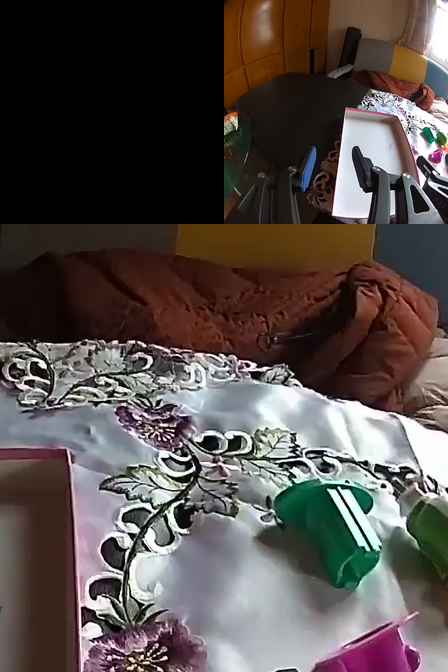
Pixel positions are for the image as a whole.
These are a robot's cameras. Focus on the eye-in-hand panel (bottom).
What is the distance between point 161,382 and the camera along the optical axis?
18.30 inches

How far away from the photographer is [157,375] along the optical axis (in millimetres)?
473

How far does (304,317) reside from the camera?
755 millimetres

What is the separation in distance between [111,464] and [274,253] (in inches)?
28.93

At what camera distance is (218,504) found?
0.338 meters

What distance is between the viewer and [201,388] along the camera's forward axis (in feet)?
1.547

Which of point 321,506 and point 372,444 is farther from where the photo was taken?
point 372,444

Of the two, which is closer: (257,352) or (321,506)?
(321,506)

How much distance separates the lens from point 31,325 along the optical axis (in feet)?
2.511

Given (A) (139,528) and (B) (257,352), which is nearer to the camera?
(A) (139,528)

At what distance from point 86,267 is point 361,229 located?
527 millimetres

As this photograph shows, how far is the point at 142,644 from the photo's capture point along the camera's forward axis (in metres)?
0.238

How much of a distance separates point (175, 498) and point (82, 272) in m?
0.592

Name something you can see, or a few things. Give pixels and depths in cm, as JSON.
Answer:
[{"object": "dark green toy", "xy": [332, 532], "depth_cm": 30.8}, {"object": "brown jacket", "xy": [213, 306], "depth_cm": 78.8}]

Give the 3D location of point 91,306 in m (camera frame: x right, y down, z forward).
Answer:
(-0.180, -0.209, 0.726)

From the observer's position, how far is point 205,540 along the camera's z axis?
31.0 centimetres

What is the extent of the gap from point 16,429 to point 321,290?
1.928 ft

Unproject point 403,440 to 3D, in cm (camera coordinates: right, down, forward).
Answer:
(17.4, -1.1, 47.8)
